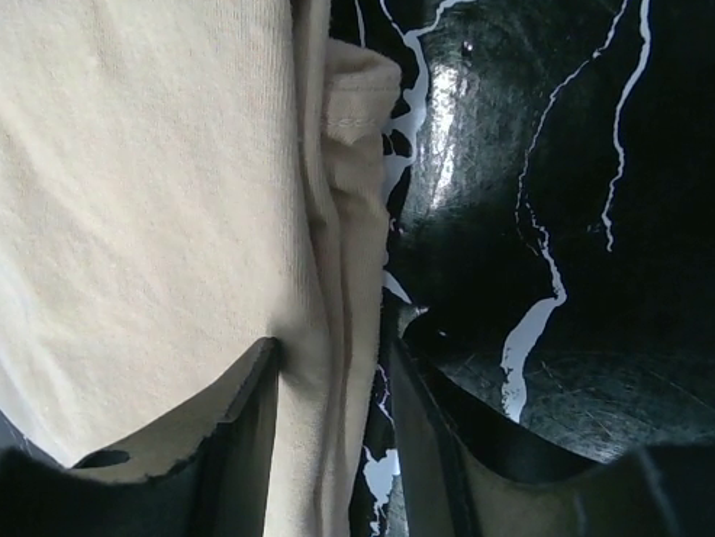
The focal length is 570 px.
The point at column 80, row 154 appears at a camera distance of 149 millimetres.
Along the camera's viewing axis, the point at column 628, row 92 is 99 millimetres out.
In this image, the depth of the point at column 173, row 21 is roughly 110 millimetres.
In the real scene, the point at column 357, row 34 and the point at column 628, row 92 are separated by 55 millimetres, point to point.
